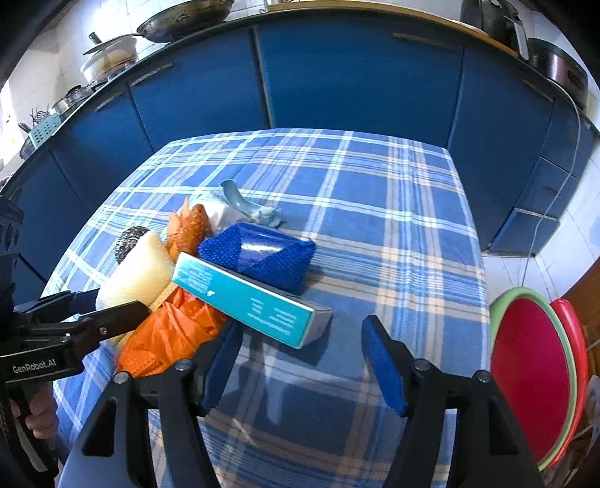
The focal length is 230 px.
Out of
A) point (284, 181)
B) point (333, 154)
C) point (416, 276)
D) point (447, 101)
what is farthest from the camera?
point (447, 101)

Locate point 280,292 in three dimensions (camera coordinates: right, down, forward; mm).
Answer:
(-10, 16, 116)

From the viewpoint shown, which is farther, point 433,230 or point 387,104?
point 387,104

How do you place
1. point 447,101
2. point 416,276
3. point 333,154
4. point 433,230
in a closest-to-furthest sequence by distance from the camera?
point 416,276
point 433,230
point 333,154
point 447,101

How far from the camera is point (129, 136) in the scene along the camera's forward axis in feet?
1.577

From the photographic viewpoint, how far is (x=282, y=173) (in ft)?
0.823

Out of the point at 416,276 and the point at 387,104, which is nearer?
the point at 416,276

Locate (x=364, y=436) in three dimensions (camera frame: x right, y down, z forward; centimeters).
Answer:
(3.6, 10.0, 9.9)

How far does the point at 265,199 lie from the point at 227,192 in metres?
0.041

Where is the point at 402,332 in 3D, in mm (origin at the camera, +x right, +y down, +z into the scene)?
(66, 47, 134)

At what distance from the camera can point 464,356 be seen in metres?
0.115

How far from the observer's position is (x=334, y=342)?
0.137 meters

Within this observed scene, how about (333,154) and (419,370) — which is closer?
(419,370)

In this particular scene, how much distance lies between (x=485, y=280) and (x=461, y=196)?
109 mm

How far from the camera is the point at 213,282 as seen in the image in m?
0.113

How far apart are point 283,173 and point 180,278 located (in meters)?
0.179

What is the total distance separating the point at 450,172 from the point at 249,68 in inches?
18.05

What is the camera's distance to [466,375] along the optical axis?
0.107 metres

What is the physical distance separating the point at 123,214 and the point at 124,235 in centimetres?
14.6

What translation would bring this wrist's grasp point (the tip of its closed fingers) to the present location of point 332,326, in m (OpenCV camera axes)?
(0.019, 0.006, 0.014)

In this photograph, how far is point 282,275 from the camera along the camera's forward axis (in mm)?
137

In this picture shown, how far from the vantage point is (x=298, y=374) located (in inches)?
4.98

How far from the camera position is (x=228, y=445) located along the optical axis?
10.0cm

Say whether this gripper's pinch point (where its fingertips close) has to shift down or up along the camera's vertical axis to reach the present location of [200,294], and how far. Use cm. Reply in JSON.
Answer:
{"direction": "up", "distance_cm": 1.8}

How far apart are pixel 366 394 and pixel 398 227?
0.449 feet

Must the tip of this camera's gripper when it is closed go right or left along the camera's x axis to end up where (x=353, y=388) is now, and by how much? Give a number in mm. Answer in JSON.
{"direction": "right", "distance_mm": 30}

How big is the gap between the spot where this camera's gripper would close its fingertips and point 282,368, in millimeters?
32
